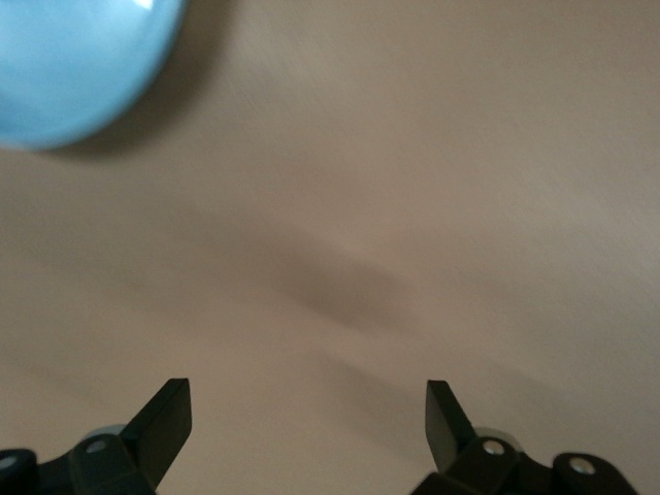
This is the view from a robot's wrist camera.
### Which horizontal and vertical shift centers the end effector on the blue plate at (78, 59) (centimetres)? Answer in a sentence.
Relative to where the gripper currently aims, the blue plate at (78, 59) lies 12.1cm to the left and 15.8cm up.

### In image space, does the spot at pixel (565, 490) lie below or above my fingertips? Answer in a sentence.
The spot at pixel (565, 490) appears below the fingertips in the image.

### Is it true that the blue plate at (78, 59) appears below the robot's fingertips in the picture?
No.

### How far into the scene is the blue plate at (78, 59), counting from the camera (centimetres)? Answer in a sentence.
From where the picture was taken, the blue plate at (78, 59) is about 20.4cm away.

